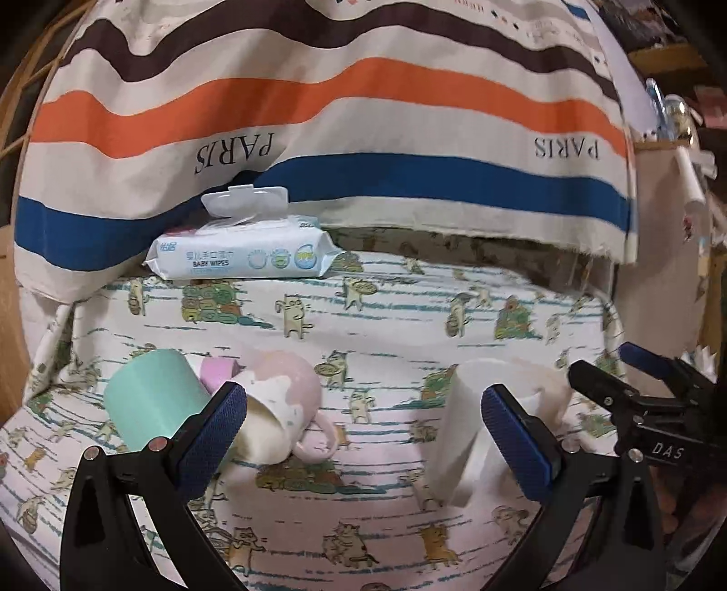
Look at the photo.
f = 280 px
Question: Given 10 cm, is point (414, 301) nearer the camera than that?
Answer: No

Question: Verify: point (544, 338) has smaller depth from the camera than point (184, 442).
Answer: No

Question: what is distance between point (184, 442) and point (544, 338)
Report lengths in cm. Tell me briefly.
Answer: Point (184, 442) and point (544, 338) are 46.2 cm apart.

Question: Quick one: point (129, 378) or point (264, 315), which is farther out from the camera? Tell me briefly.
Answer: Of point (264, 315) and point (129, 378), the more distant from the viewpoint is point (264, 315).

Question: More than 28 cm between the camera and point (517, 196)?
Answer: Yes

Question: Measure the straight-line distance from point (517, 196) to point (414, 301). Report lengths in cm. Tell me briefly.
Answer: Measured in 3D, the distance from point (517, 196) to point (414, 301) is 24.0 cm.

